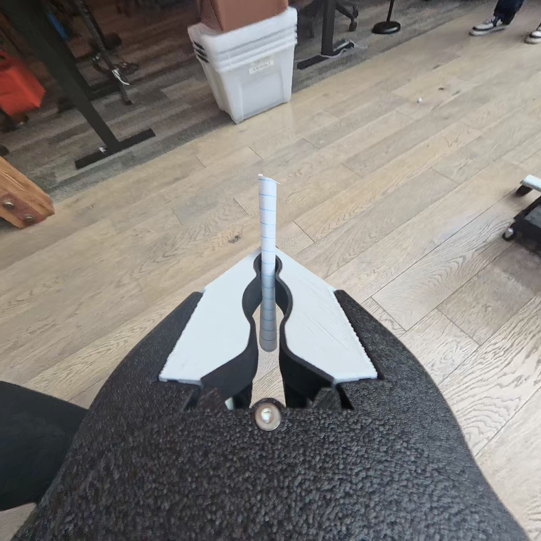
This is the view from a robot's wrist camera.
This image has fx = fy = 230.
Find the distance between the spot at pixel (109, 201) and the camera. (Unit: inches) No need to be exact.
About 52 in.
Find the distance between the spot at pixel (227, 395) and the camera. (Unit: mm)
It's 72 mm away.
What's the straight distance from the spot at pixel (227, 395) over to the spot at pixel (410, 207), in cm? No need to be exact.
Roughly 124 cm.
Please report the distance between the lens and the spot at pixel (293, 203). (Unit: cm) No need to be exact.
About 116 cm from the camera.
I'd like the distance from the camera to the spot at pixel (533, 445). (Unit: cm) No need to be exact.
Around 62 cm.
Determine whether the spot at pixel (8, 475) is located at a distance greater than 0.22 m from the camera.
Yes
